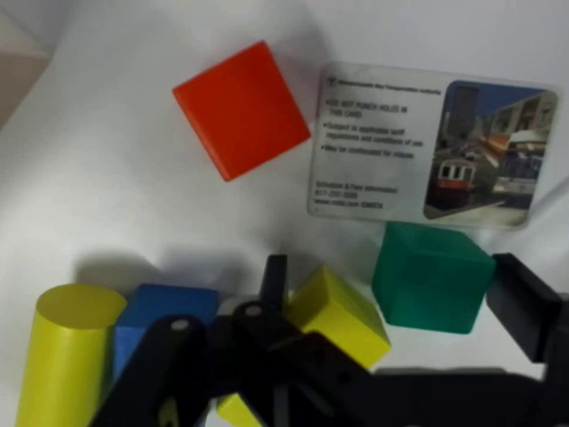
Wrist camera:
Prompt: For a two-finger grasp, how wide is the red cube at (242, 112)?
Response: Just about 28 mm.

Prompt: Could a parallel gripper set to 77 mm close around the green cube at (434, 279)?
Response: Yep.

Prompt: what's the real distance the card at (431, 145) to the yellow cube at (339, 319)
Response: 69 mm or so.

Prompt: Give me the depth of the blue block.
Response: Estimated at 154 mm.

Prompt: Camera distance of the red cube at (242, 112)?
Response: Maybe 118 mm.

